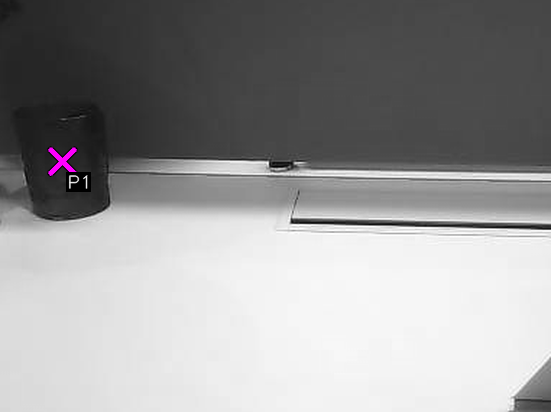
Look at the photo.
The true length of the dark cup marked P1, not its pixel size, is 11.1 centimetres.
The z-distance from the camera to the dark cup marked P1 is 62.2 centimetres.
